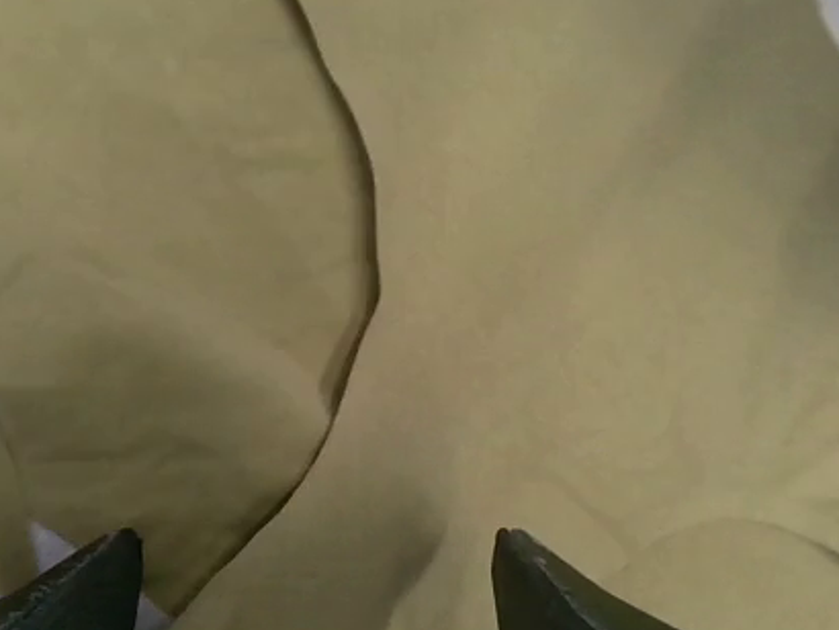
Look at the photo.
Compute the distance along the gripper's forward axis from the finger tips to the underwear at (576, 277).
I'd say 5.5 centimeters.

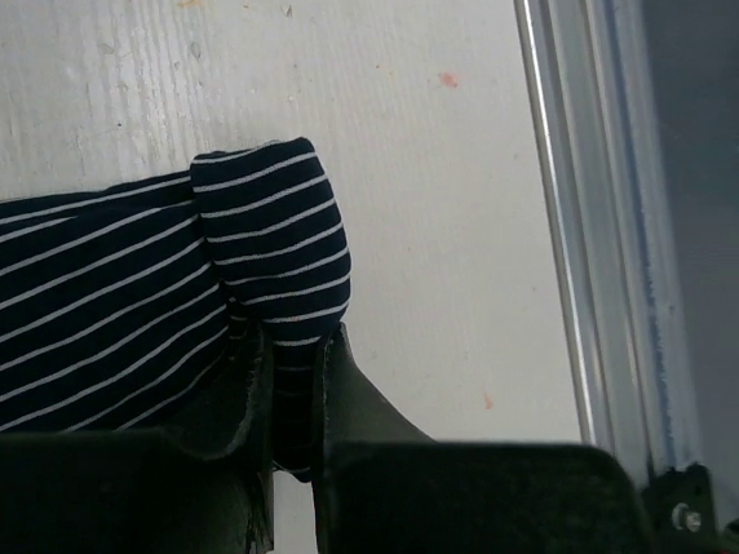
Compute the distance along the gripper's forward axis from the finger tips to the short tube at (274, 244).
I'd say 0.6 centimeters.

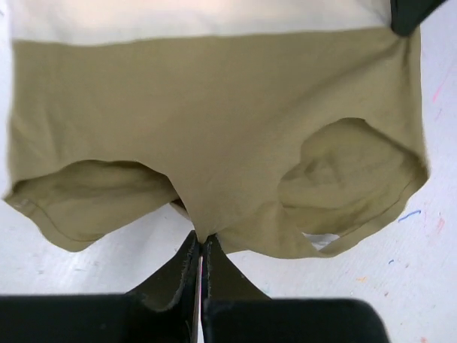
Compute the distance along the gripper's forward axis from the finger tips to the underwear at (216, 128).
I'd say 8.3 centimeters.

